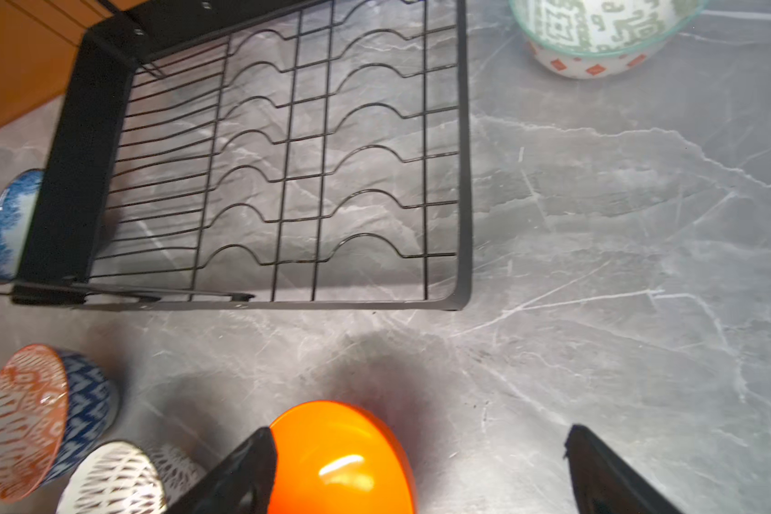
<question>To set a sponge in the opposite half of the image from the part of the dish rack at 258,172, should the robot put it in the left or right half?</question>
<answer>Right.</answer>
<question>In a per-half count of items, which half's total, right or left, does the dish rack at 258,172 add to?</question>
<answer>Left.</answer>
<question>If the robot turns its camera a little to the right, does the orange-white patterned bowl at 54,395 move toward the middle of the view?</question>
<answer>No.</answer>
